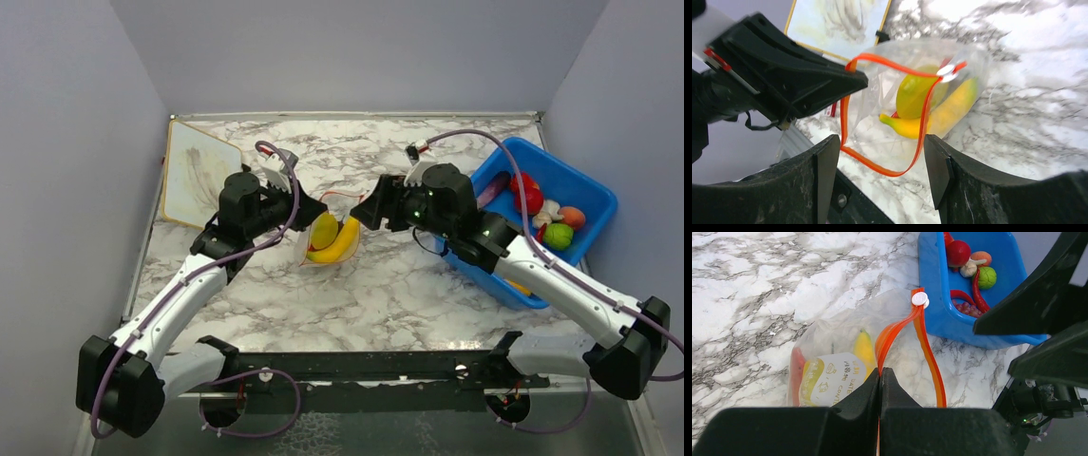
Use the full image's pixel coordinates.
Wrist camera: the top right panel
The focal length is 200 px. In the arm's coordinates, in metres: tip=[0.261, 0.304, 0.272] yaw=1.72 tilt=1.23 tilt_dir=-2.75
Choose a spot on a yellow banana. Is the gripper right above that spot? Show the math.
Yellow banana: at (946, 114)
Spot straight below the gripper: (969, 156)
Gap right in the picture ~ 0.004 m
Gap up in the picture ~ 0.048 m
Picture right, in the arm's axes = (cos(yaw), sin(yaw)) = (cos(1.72), sin(1.72)) = (-0.149, 0.989)
Picture up, in the arm's axes = (-sin(yaw), cos(yaw)) = (-0.989, -0.149)
Move = gap right * picture right + gap up * picture up = 0.004 * (-0.149, 0.989) + 0.048 * (-0.989, -0.149) = (-0.048, -0.003) m
Goal = tip + move = (0.261, 0.304) + (-0.048, -0.003) = (0.213, 0.301) m
Length of the move = sqrt((-0.048)**2 + (-0.003)**2) = 0.048 m
Lined up (within 0.02 m)? 0.048 >= 0.02, so no
